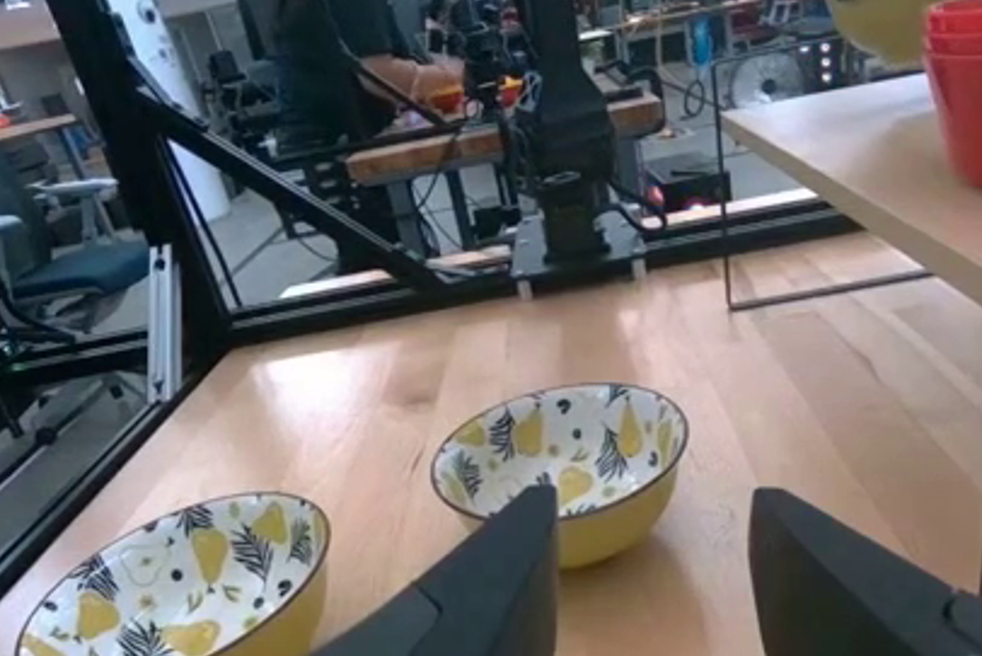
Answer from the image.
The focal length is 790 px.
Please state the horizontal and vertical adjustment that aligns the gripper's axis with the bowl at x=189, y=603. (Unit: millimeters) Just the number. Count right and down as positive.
(-193, 155)
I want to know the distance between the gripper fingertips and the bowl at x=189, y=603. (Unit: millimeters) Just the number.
328
